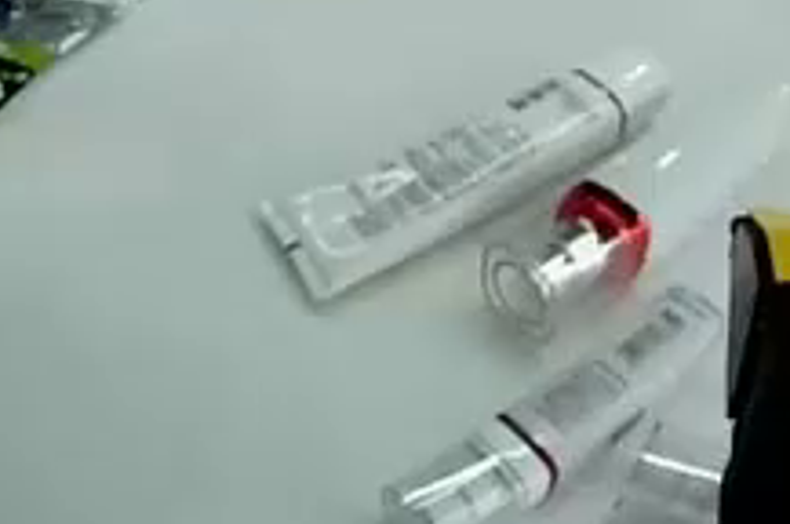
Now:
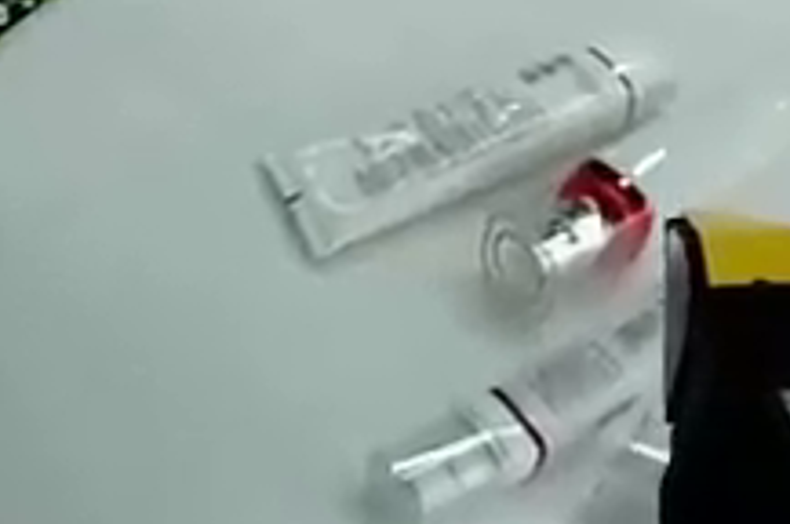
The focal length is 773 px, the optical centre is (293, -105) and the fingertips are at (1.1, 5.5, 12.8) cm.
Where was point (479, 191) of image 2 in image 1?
[476, 223]
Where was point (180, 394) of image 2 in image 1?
[191, 444]
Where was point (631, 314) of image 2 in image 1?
[634, 329]
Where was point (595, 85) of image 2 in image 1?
[583, 106]
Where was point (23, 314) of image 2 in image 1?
[32, 377]
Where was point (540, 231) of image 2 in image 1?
[538, 256]
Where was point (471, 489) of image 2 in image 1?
[487, 514]
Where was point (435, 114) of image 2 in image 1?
[426, 151]
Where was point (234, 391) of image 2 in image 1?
[244, 437]
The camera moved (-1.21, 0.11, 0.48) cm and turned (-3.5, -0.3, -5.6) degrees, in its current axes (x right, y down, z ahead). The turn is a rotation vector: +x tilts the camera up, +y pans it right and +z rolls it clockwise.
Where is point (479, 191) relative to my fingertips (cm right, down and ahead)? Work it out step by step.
Match in image 1: (476, 223)
Lens distortion: noticeable, but triangulation still works here
Without the rotation = (476, 223) rotated by (3.5, 0.3, 5.6) degrees = (446, 185)
Disparity in x = 446 − 479 = -33 px
Pixels from centre = 446 − 293 = 153 px
Depth = (focal length × move right − pixels from centre × move ahead) ÷ disparity = (773 × (-1.21) − 153 × 0.48) ÷ (-33) = (-935.33 − 73.44) ÷ (-33) = -1008.77 ÷ (-33) = 30.6 cm
Right of the camera ≈ 7.9 cm
Down from the camera ≈ 12.7 cm
From the fingertips = (right, down, depth) − fingertips = (7.9, 12.7, 30.6) − (1.1, 5.5, 12.8) = (6.8, 7.2, 17.8) cm
Is that point where the fingertips would close? no
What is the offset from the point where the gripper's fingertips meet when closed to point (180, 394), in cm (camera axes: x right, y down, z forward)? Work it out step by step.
Match in image 1: (191, 444)
Lens distortion: too large to triangulate
Estimated depth ≈ 21.2 cm
Right of the camera ≈ -3.7 cm
Down from the camera ≈ 16.4 cm
From the fingertips = (right, down, depth) − fingertips = (-3.7, 16.4, 21.2) − (1.1, 5.5, 12.8) = (-4.8, 10.9, 8.4) cm
Is that point where the fingertips would close? no
